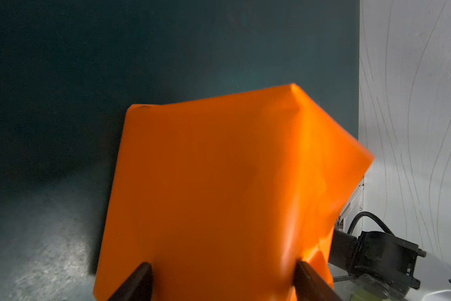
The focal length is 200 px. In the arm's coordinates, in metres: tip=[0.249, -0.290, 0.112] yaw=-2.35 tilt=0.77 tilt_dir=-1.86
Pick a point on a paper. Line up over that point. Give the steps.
Paper: pixel (218, 190)
Where the gripper would land: (223, 276)
Offset right in the image ~ -0.004 m
Offset up in the image ~ 0.040 m
Image right, in the arm's axes = (cos(yaw), sin(yaw)) = (cos(-2.35), sin(-2.35)) = (-0.703, -0.711)
Image up, in the arm's axes = (-sin(yaw), cos(yaw)) = (0.711, -0.703)
Move = offset right * image right + offset up * image up = -0.004 * (-0.703, -0.711) + 0.040 * (0.711, -0.703) = (0.031, -0.025) m
Goal = tip + move = (0.249, -0.290) + (0.031, -0.025) = (0.280, -0.315) m
Length of the move = sqrt(0.031**2 + (-0.025)**2) = 0.040 m
Lined up to begin with (within 0.02 m)? 0.040 >= 0.02, so no
